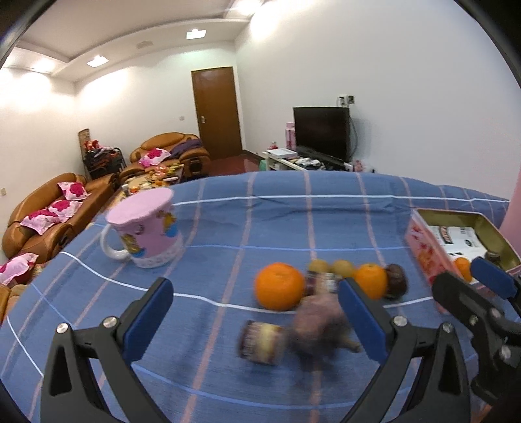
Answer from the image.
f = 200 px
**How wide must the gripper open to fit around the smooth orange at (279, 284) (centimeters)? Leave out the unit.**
4.5

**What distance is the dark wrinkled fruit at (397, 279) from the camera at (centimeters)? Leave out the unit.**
15.1

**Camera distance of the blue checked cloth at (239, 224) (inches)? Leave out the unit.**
11.8

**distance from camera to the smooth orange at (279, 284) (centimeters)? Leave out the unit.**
16.5

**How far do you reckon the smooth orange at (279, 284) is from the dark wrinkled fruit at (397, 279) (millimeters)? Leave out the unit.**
117

